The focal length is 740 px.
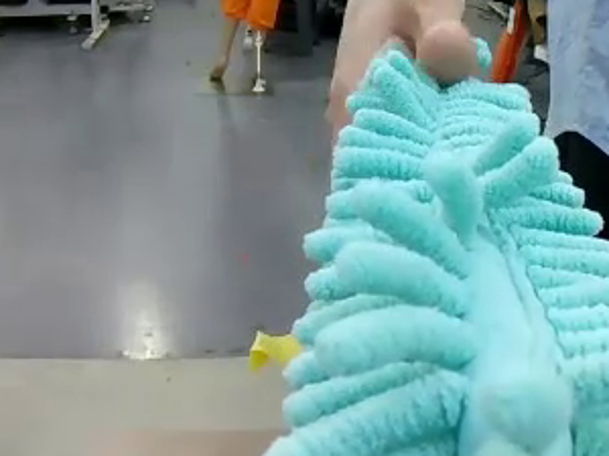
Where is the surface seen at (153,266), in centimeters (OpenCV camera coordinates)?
(-44.4, 11.5, 212.2)

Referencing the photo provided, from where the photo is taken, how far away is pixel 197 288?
2.035m

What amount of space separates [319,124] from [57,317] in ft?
4.885

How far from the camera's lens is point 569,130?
0.705 meters

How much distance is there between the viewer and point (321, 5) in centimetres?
403.6

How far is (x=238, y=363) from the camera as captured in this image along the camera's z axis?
1775 mm

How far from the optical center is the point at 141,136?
2895 mm

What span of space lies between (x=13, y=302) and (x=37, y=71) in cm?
194.0

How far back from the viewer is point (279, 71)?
11.626 feet

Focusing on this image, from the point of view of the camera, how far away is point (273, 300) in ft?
6.564

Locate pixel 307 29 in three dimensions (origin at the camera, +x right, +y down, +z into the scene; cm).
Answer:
(0.2, -106.4, 385.7)

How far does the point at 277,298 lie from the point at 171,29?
2.668 metres

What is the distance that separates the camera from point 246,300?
198.9 cm

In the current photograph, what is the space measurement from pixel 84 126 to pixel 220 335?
1467 millimetres

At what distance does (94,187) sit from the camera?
99.63 inches

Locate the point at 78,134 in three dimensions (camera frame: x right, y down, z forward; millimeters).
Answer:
(-934, -365, 2905)
